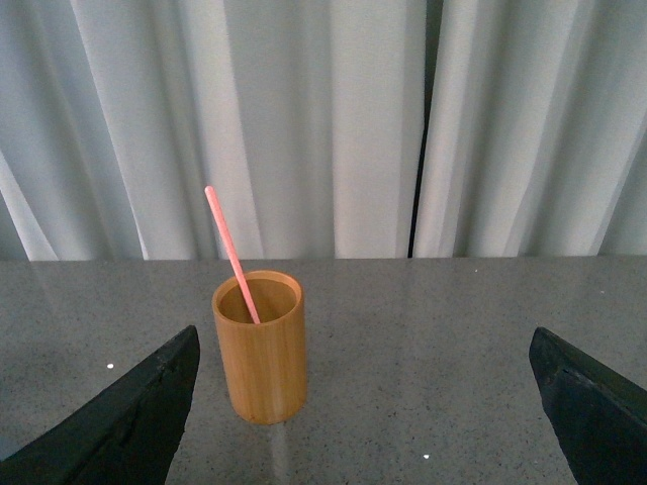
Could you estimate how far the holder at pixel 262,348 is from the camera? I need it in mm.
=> ~338 millimeters
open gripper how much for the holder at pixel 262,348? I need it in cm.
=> ~8 centimeters
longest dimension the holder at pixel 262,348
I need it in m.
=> ~0.15 meters
